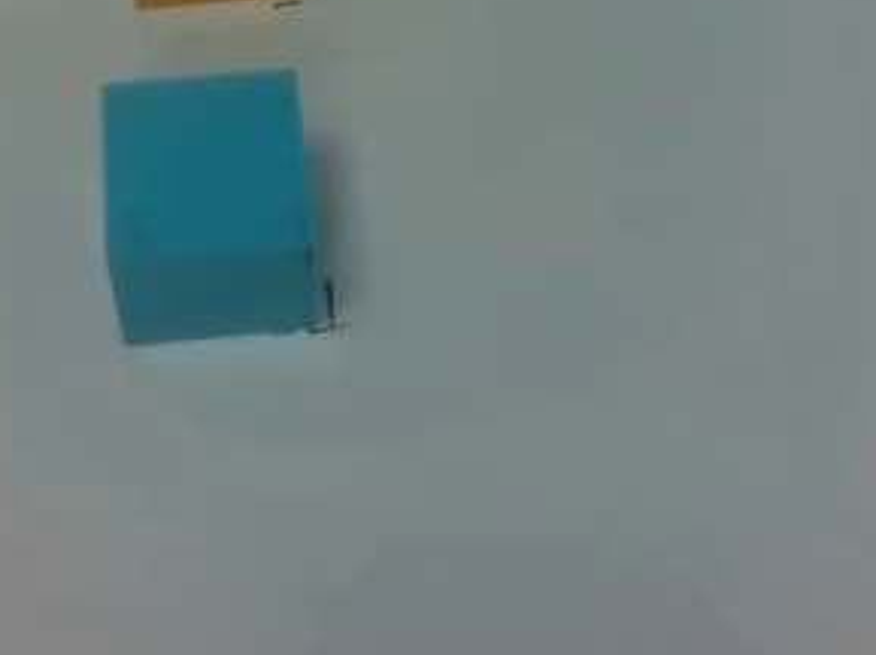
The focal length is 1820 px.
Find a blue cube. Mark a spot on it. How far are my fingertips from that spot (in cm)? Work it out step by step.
Where the fingertips would meet: at (464, 528), depth: about 12.0 cm
Blue cube: at (207, 186), depth: about 35.7 cm
Ahead = object depth - fingertip depth = 35.7 - 12.0 = 23.7 cm
Right of the fingertips: about -4.1 cm
Down from the fingertips: about -0.6 cm
Straight-line distance = sqrt(ahead^2 + right^2 + down^2) = sqrt(23.7^2 + (-4.1)^2 + (-0.6)^2) = 24.1 cm
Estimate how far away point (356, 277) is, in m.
0.389
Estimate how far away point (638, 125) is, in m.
0.412
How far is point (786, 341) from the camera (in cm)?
38.3
